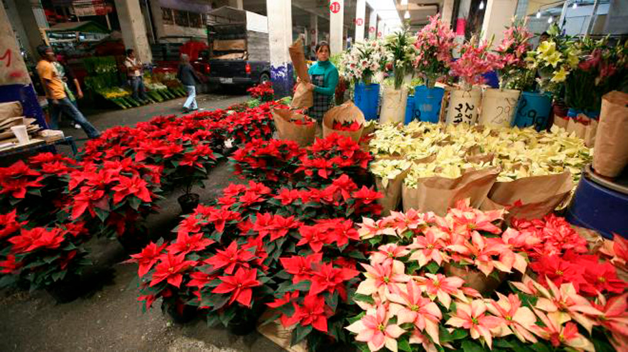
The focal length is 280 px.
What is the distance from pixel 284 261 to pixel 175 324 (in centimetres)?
121

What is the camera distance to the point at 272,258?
178cm

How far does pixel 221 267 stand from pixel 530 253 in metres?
1.61

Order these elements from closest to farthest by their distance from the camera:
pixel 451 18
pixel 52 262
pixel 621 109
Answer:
pixel 621 109, pixel 52 262, pixel 451 18

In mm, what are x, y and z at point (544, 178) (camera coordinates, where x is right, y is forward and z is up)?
(1436, 1747, -16)

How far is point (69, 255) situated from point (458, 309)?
261 centimetres

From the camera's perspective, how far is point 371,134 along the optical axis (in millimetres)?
3158

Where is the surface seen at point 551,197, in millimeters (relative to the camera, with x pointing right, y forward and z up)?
(1401, 1654, -126)

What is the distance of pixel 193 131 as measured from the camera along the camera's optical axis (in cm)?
404

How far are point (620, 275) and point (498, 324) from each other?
61cm

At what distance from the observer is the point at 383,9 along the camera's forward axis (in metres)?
24.4

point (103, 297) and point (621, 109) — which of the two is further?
point (103, 297)

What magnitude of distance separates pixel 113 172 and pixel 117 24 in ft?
63.1

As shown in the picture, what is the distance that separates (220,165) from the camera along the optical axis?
5023 millimetres

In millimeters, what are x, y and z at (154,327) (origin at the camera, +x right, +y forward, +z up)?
(-1186, 2078, -1123)

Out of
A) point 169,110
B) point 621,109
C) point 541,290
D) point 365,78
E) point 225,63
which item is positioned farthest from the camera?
point 225,63

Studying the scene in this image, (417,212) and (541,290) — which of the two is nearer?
(541,290)

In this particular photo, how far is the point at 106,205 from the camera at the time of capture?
216cm

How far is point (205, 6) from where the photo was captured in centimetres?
1886

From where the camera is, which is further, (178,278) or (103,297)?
(103,297)

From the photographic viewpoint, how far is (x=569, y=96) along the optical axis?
2699 mm

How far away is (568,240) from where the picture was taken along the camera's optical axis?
1.38m

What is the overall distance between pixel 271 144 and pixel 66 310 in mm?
2152
